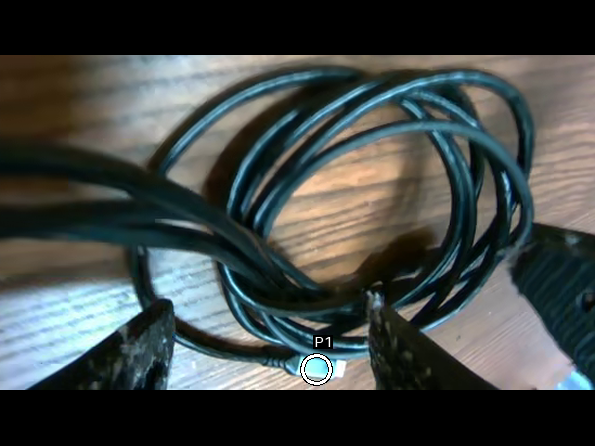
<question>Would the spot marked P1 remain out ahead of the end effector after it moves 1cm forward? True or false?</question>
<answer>true</answer>
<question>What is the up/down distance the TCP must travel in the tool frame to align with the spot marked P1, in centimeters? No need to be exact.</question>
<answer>6cm down</answer>
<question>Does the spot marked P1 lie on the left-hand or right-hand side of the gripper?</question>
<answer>right</answer>
